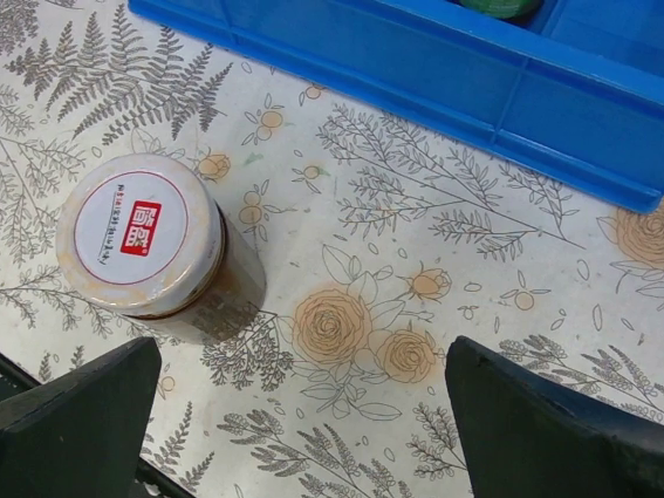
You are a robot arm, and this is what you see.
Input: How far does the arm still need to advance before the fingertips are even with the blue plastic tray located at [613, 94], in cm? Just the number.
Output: 10.3
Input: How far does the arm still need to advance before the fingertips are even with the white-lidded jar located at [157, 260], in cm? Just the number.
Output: 4.1
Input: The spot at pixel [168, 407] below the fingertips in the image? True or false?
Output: True
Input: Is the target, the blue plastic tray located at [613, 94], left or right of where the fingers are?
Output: right
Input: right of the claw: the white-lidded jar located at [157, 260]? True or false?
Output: False
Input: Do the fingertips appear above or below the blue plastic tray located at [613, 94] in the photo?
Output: Below
